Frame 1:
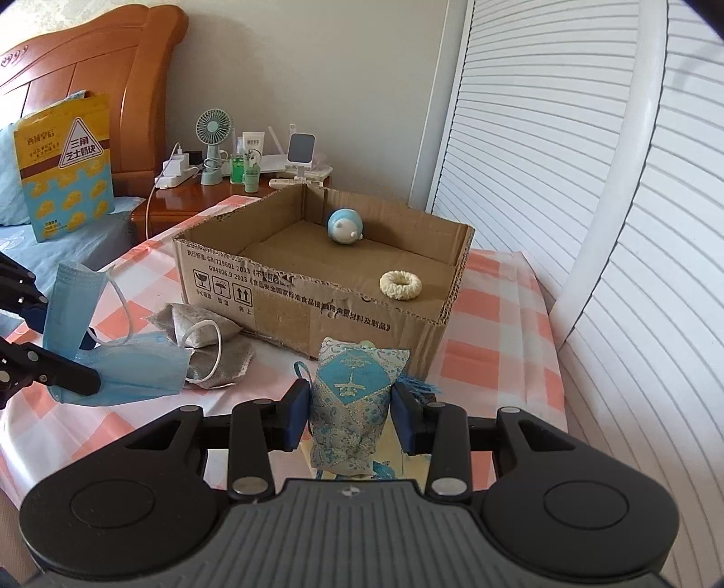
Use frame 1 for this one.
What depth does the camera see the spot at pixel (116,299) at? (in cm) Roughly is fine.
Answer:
32
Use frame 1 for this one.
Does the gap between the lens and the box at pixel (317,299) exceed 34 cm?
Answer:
No.
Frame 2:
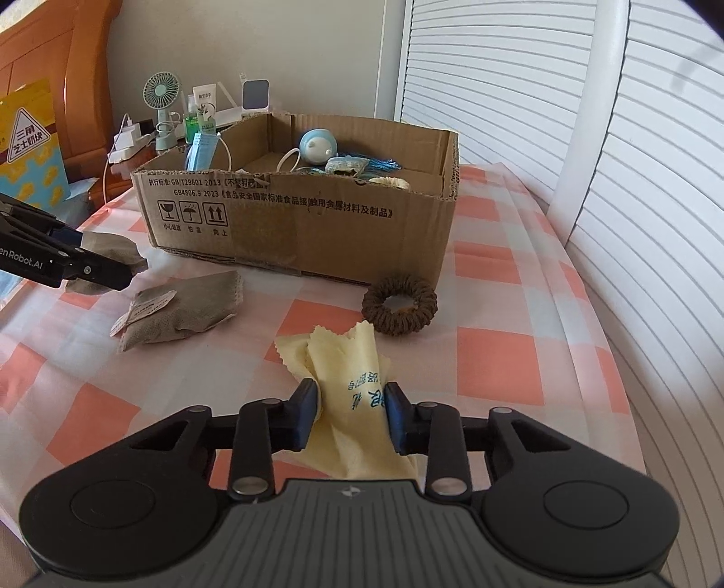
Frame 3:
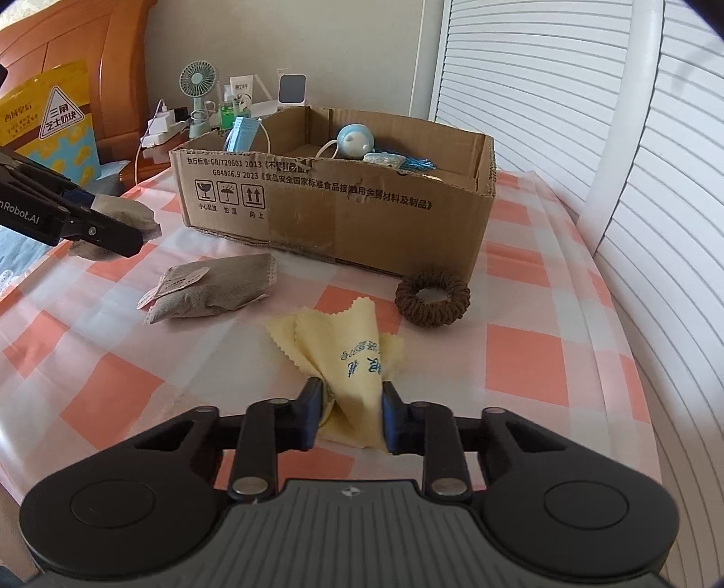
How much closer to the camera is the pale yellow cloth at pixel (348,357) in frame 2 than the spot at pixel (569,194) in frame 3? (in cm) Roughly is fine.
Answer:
27
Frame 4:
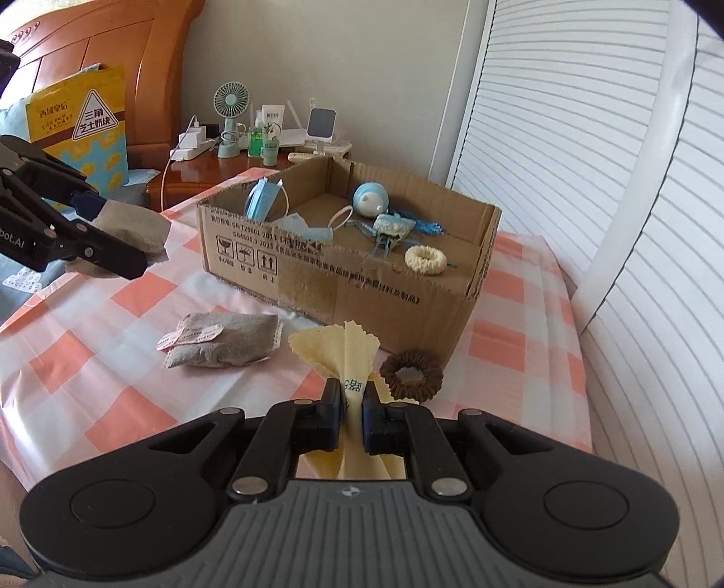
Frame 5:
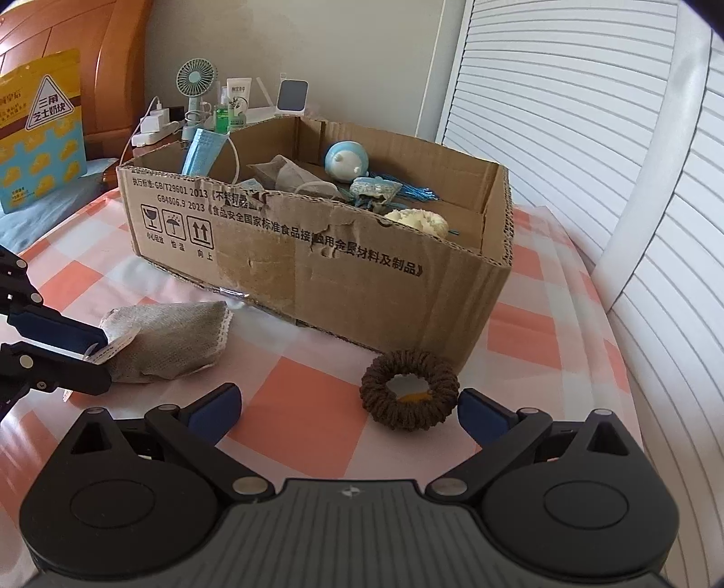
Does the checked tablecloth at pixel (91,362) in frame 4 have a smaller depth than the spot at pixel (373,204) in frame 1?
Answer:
Yes.
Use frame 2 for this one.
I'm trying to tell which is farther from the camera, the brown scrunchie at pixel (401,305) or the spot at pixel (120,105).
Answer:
spot at pixel (120,105)
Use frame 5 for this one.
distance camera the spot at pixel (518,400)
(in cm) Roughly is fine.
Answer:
17
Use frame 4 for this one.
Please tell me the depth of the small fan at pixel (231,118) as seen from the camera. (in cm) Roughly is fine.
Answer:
74
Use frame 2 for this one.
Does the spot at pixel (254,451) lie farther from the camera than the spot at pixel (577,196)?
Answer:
No.
